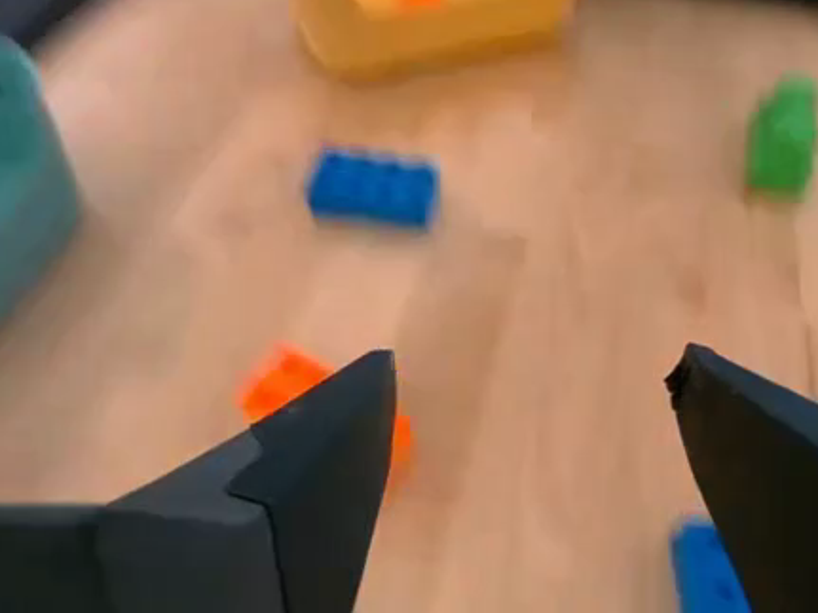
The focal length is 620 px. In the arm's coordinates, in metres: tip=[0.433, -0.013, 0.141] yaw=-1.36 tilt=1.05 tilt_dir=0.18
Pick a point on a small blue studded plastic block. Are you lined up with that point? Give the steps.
Small blue studded plastic block: at (376, 186)
Where the gripper would land if it went straight down: (482, 591)
Error right in the image ≈ -0.054 m
Error up in the image ≈ 0.182 m
Image right, in the arm's axes = (cos(yaw), sin(yaw)) = (cos(-1.36), sin(-1.36)) = (0.209, -0.978)
Image up, in the arm's axes = (-sin(yaw), cos(yaw)) = (0.978, 0.209)
Move = error right × image right + error up × image up = -0.054 × (0.209, -0.978) + 0.182 × (0.978, 0.209) = (0.167, 0.091) m
Goal = tip + move = (0.433, -0.013) + (0.167, 0.091) = (0.600, 0.078) m
Distance to move = √(0.167² + 0.091²) = 0.190 m
Lined up (within 0.02 m)? 0.190 ≥ 0.02, so no
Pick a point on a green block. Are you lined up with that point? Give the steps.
Green block: at (784, 128)
Where the gripper would land if it went straight down: (482, 591)
Error right in the image ≈ 0.160 m
Error up in the image ≈ 0.216 m
Image right, in the arm's axes = (cos(yaw), sin(yaw)) = (cos(-1.36), sin(-1.36)) = (0.209, -0.978)
Image up, in the arm's axes = (-sin(yaw), cos(yaw)) = (0.978, 0.209)
Move = error right × image right + error up × image up = 0.160 × (0.209, -0.978) + 0.216 × (0.978, 0.209) = (0.245, -0.111) m
Goal = tip + move = (0.433, -0.013) + (0.245, -0.111) = (0.678, -0.124) m
Distance to move = √(0.245² + (-0.111)²) = 0.269 m
Lined up (within 0.02 m)? 0.269 ≥ 0.02, so no
